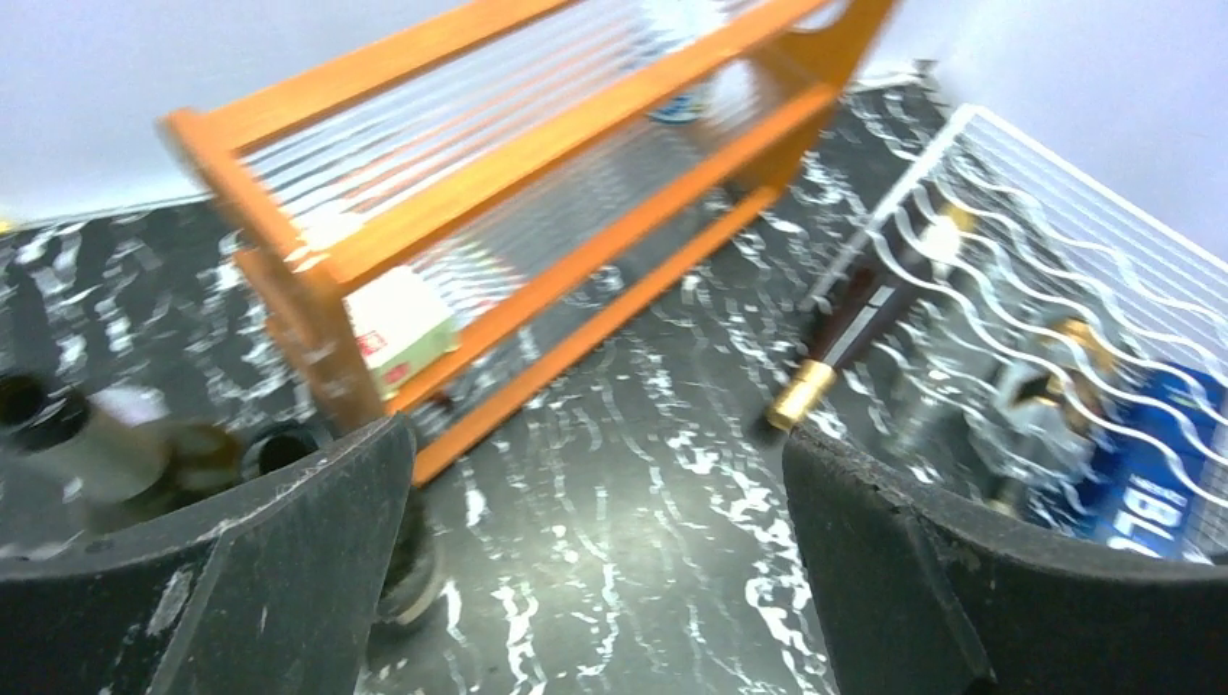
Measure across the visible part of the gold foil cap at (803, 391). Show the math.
True span ≈ 7.0 cm
Endpoints: (777, 428), (824, 363)
Apparent span = √((824 - 777)² + (428 - 363)²) = 80 px
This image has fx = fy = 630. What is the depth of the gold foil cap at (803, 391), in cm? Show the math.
Depth = focal length × true span / apparent span = 630 × 7.0 / 80 = 55.1 cm
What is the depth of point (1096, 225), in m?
0.72
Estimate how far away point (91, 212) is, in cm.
55.5
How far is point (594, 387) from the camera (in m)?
0.55
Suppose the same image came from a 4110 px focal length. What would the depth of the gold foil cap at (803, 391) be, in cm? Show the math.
Depth = focal length × true span / apparent span = 4110 × 7.0 / 80 = 359.6 cm
